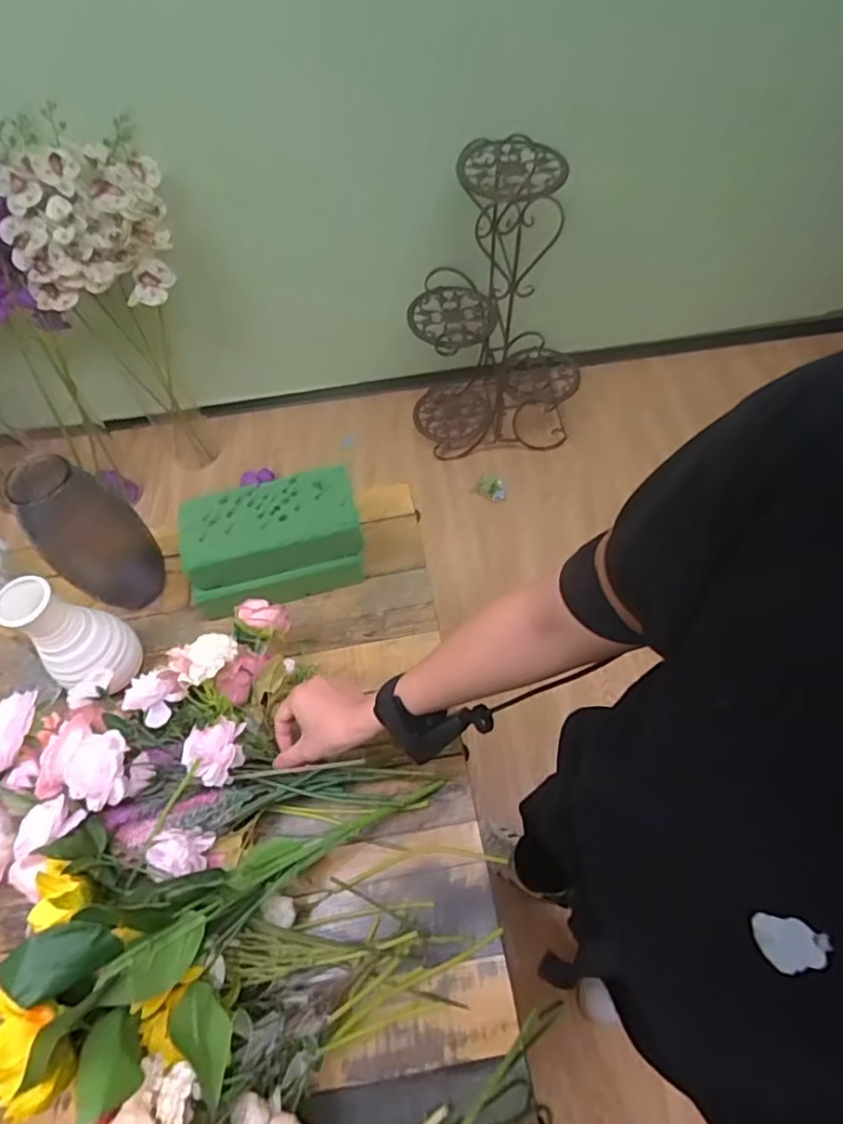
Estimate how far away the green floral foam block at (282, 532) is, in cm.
81.9
